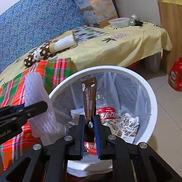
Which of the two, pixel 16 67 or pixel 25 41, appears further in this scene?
pixel 25 41

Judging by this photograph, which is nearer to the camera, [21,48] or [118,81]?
[118,81]

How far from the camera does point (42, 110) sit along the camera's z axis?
0.470 feet

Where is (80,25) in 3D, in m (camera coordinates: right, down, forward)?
(-0.138, -0.949, 1.260)

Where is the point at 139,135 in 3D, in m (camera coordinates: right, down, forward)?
(0.076, 0.069, 0.133)

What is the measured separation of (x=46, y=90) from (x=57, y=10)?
131.0 centimetres

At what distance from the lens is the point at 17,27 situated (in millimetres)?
919

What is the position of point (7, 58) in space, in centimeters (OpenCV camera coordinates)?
(-125.8, -51.5, 110.1)

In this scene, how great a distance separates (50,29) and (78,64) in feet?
3.418

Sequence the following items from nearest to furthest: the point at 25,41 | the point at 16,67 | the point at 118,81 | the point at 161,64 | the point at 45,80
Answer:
the point at 118,81
the point at 45,80
the point at 161,64
the point at 16,67
the point at 25,41

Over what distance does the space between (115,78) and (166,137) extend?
58.5 cm

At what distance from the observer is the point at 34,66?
17.73 inches

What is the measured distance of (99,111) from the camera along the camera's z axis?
229mm

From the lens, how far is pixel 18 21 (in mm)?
873

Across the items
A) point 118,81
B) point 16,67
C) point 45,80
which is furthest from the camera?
point 16,67

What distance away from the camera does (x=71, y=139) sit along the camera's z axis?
7.6 cm

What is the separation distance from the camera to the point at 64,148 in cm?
6.5

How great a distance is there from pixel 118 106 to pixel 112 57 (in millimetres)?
371

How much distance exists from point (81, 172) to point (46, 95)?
0.136 m

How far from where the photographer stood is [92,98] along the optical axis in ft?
0.449

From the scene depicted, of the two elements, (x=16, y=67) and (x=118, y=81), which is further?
(x=16, y=67)

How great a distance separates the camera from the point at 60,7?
3.253 ft

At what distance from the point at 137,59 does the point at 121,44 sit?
0.164 metres
